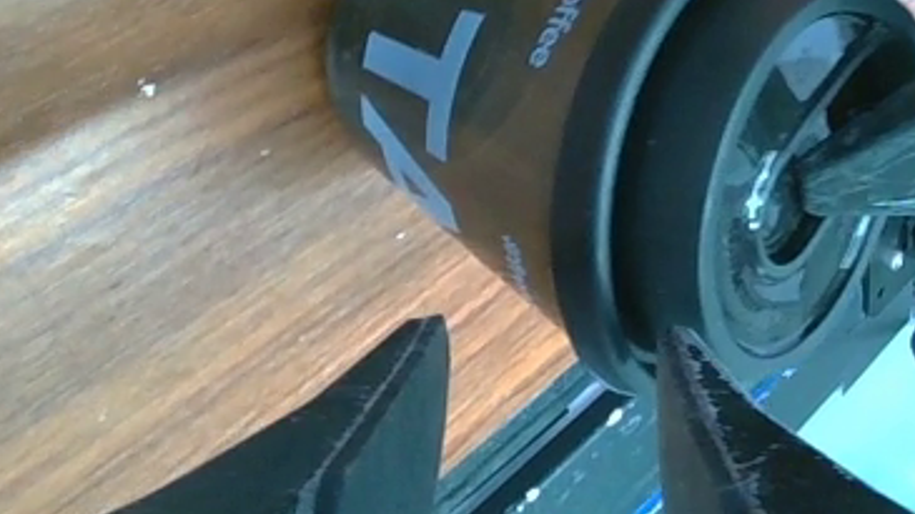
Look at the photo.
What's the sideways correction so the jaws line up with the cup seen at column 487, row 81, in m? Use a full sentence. Compared with the fingertips, the cup seen at column 487, row 81 sits off to the side by 0.011 m left.
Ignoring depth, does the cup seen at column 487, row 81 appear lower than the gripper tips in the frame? No.
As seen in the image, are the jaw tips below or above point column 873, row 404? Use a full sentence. In the image, the jaw tips are above point column 873, row 404.
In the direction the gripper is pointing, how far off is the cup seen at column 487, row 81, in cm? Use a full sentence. Moving straight along its axis, the tool tip reaches the level of the cup seen at column 487, row 81 after 4.2 cm.
